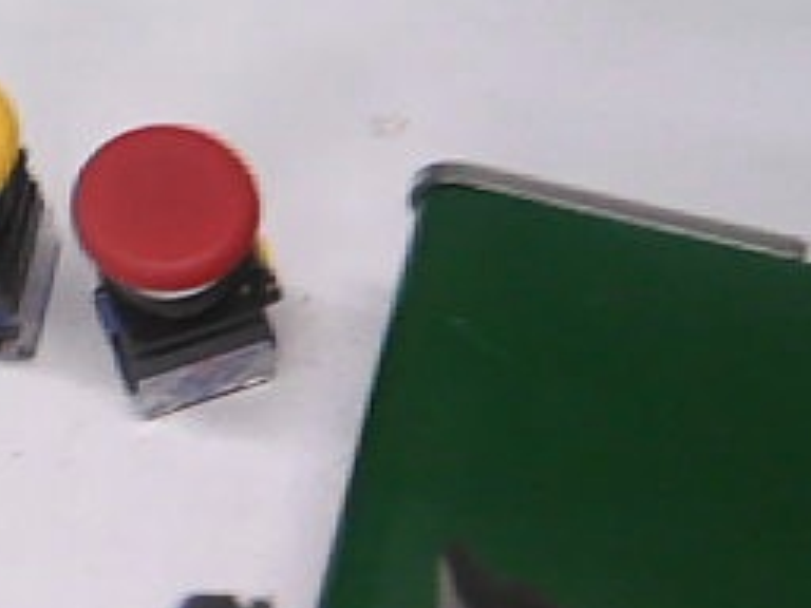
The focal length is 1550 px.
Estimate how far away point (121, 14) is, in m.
0.421
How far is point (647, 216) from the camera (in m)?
0.319
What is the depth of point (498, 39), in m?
0.420
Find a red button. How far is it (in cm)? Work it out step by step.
Position in the image: (169, 210)
Edge pixels: (74, 209), (258, 209)
Size in pixels = 258 - 74 = 184 px
Real size: about 3.7 cm
Distance = focal length * real size / size in pixels = 1550 * 3.7 / 184 = 31.2 cm
